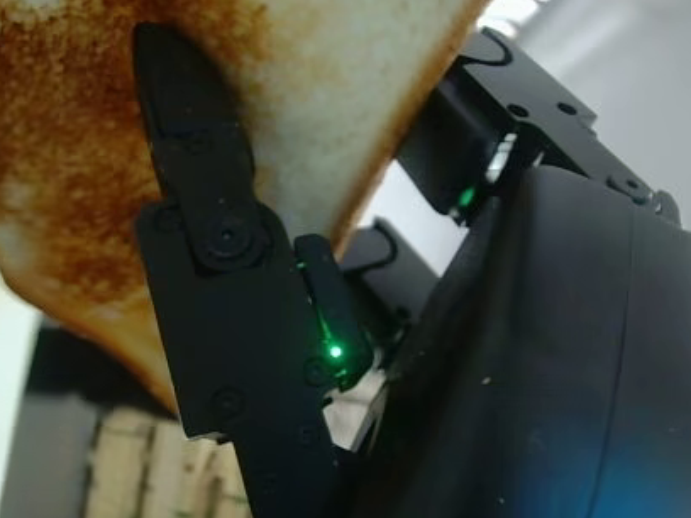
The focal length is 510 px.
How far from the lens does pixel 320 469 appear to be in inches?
2.70

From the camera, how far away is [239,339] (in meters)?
0.07

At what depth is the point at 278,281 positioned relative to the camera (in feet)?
0.26

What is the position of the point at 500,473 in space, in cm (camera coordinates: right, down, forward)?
(1.6, 2.2, 5.1)

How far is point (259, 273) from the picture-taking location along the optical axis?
0.256ft

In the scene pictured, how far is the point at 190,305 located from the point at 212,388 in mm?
13

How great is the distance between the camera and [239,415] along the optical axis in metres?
0.07

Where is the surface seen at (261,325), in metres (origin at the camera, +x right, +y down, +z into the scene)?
(-0.012, 0.010, 0.075)

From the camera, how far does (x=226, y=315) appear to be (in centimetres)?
7.6

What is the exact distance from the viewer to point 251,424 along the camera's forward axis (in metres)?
0.07

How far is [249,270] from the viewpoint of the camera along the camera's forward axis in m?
0.08

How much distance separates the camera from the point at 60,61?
0.10 m

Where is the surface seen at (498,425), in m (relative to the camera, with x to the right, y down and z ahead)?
(0.016, 0.018, 0.053)
